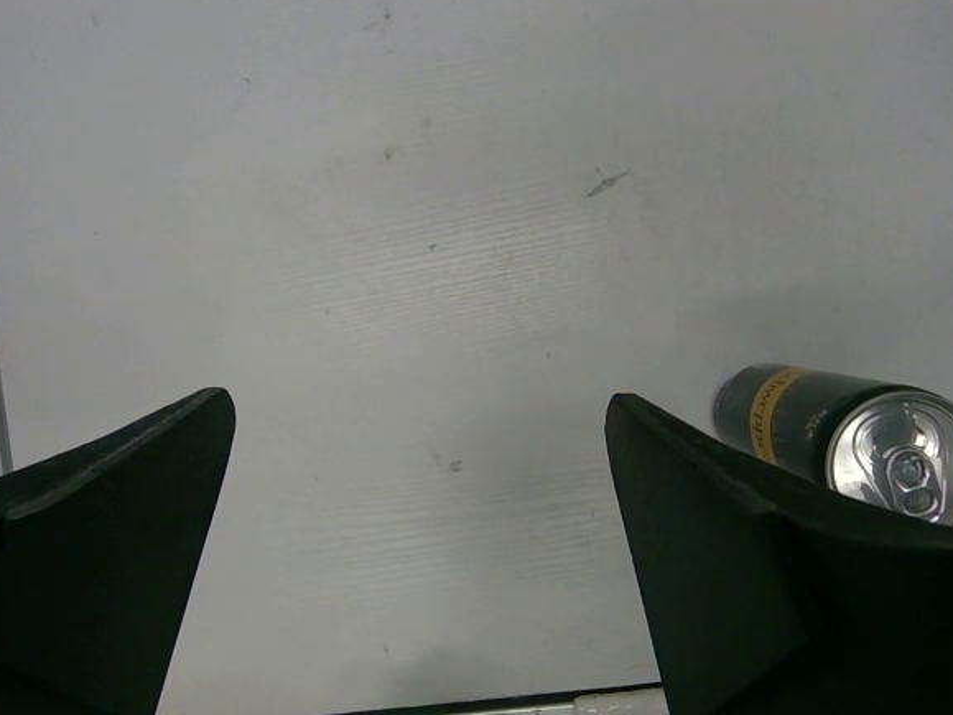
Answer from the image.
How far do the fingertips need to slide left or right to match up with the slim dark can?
right 6.2 in

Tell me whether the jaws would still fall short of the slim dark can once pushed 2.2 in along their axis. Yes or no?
no

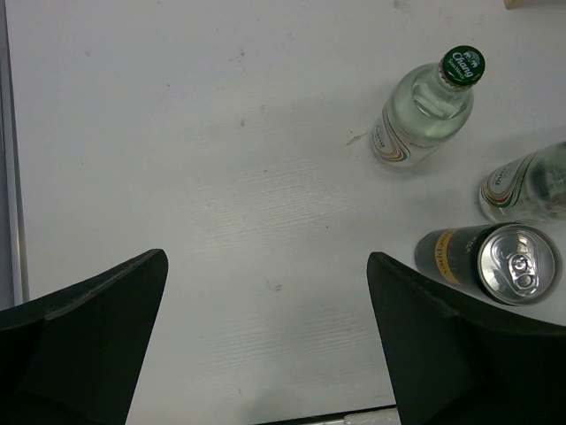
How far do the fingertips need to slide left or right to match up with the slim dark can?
right 6.2 in

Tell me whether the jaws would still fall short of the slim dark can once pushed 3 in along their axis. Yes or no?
no

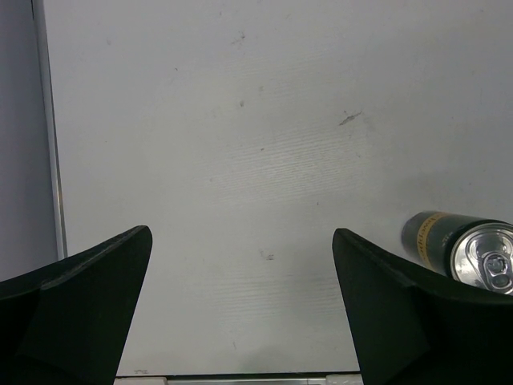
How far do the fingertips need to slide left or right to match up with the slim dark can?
right 5.8 in

